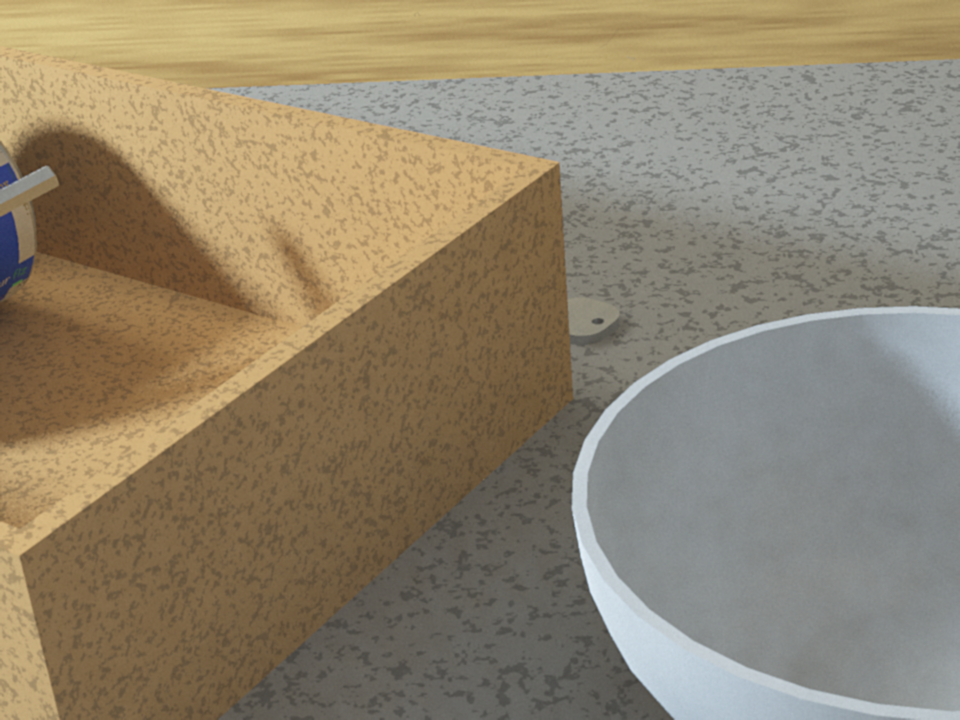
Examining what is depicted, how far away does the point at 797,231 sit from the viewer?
0.62 m

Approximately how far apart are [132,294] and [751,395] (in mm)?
242

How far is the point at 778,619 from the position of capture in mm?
442

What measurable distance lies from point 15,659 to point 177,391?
17.9 cm

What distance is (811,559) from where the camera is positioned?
1.488 ft

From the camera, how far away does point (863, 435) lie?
461 mm

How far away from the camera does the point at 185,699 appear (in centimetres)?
42.3

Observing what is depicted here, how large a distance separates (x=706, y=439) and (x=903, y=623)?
63mm

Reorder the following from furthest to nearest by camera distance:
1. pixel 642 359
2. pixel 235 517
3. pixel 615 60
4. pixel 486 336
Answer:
pixel 615 60 → pixel 642 359 → pixel 486 336 → pixel 235 517

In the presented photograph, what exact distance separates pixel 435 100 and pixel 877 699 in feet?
1.26

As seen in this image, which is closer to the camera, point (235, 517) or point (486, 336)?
point (235, 517)

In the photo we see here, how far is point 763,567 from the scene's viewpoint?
1.474ft

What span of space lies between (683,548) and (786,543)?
30 mm

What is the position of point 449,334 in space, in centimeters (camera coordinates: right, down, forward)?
(-0.8, -0.7, 48.0)

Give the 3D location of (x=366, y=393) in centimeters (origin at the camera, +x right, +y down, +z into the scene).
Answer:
(-2.7, 0.8, 45.5)

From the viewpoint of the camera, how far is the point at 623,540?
1.386 ft

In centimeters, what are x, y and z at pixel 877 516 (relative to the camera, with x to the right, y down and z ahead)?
(9.7, 3.8, 45.8)

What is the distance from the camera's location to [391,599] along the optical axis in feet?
1.54

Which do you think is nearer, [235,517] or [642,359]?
[235,517]

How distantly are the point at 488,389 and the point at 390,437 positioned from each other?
1.73 inches

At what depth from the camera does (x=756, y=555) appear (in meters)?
0.45

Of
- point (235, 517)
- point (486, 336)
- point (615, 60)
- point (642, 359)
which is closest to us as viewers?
point (235, 517)
